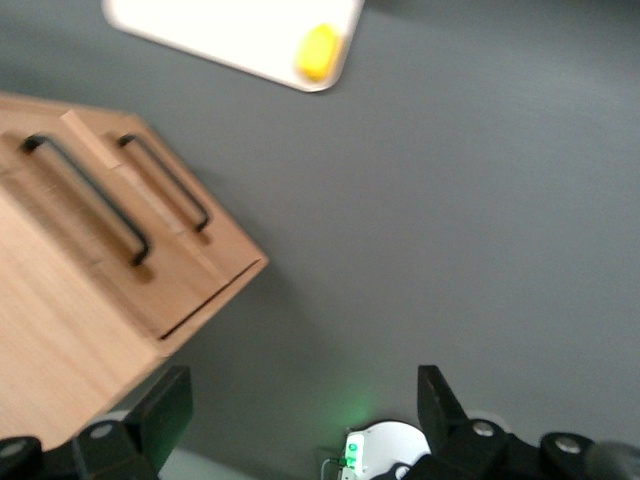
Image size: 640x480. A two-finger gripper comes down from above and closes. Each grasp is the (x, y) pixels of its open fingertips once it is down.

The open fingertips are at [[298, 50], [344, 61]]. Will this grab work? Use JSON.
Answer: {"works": true}

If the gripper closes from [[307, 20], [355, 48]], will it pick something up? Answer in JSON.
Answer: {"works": true}

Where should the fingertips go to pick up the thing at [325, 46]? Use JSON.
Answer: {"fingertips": [[298, 47], [344, 63]]}

